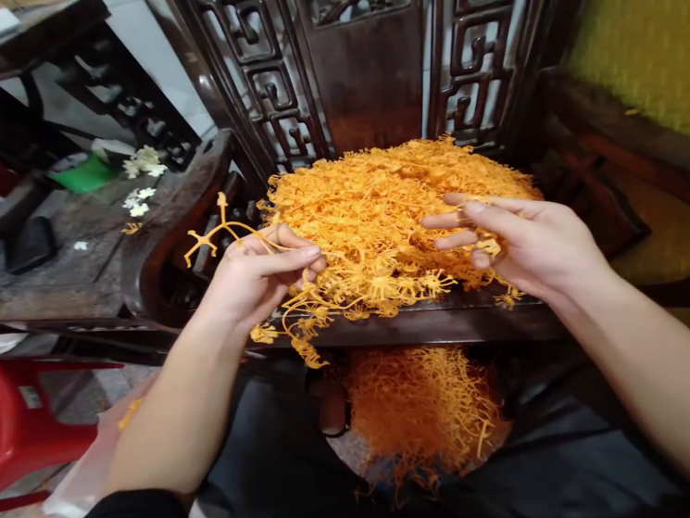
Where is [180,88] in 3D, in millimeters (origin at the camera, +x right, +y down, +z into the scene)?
(-336, -451, 637)

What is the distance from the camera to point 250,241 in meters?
0.248

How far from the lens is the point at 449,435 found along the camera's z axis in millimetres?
415

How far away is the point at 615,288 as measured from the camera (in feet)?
0.680

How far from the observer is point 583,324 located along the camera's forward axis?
0.740ft

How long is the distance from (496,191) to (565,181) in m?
0.113

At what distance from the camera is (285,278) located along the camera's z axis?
287 mm

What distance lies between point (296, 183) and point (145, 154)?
0.360m

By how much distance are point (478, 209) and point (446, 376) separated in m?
0.435

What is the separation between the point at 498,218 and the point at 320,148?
0.500 metres

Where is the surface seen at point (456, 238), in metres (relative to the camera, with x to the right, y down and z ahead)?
(0.094, -0.022, 0.249)

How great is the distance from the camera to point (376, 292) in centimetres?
24.1

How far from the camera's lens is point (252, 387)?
32.2 cm

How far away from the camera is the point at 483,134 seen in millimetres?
597

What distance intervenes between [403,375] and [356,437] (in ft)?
1.091

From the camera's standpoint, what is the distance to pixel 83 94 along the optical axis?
0.404 meters

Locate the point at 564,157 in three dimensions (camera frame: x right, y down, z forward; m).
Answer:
(0.339, -0.204, 0.480)
